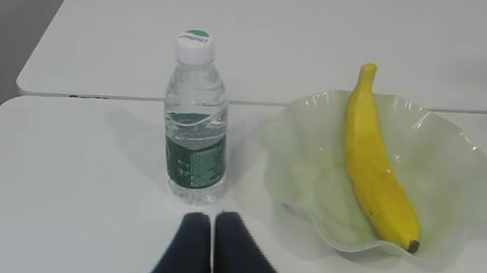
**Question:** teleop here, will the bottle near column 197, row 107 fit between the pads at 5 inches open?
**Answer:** yes

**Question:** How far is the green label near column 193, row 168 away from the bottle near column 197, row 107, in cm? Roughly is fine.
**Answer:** 6

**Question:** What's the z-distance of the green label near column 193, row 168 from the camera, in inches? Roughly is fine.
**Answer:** 17

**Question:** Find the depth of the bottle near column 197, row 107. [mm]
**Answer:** 407

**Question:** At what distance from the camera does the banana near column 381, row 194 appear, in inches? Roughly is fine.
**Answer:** 17

